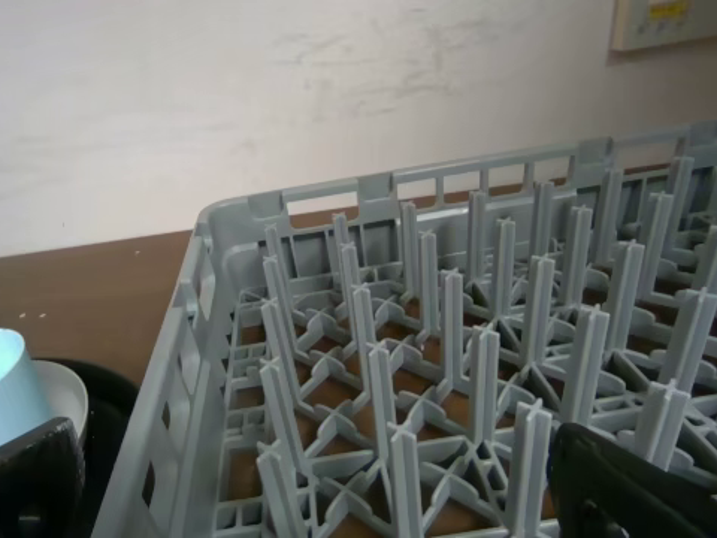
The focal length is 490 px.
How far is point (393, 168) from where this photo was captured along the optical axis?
24.17 inches

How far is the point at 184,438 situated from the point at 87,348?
31.4 cm

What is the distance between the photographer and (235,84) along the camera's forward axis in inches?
21.38

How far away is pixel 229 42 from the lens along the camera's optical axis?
52.0 cm

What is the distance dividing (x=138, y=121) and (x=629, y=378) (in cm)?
54.4

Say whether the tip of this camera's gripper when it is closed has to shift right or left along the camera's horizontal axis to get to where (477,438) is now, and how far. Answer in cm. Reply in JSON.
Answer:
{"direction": "right", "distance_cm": 7.3}

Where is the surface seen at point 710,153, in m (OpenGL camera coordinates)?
(0.288, 0.096, -0.429)

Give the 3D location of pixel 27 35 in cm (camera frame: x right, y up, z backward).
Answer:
(-36.3, 25.7, -49.1)

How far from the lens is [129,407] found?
326 millimetres

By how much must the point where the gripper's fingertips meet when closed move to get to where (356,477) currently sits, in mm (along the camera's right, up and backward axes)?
(8, -76, -163)

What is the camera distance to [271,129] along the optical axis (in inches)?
22.56

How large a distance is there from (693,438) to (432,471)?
13.4cm

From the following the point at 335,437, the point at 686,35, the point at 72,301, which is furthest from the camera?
the point at 686,35

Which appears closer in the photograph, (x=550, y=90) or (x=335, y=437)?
(x=335, y=437)

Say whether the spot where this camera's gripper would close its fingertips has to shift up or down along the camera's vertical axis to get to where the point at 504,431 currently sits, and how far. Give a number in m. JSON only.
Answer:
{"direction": "down", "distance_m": 0.054}

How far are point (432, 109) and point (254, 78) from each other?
21.1 cm

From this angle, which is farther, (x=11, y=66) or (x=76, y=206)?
(x=76, y=206)

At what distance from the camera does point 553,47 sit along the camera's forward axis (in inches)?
22.13

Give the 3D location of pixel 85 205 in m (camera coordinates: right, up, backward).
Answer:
(-0.354, 0.083, -0.594)

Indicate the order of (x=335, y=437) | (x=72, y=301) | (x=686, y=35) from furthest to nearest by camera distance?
1. (x=686, y=35)
2. (x=72, y=301)
3. (x=335, y=437)

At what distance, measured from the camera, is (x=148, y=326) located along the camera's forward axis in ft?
1.431

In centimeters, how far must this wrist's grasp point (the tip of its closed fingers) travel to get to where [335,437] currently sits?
21.4

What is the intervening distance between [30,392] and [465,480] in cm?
24.8

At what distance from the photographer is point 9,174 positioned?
1.845 ft

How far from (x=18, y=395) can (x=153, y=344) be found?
0.162 metres

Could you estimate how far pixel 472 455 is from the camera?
0.865ft

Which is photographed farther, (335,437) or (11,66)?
(11,66)
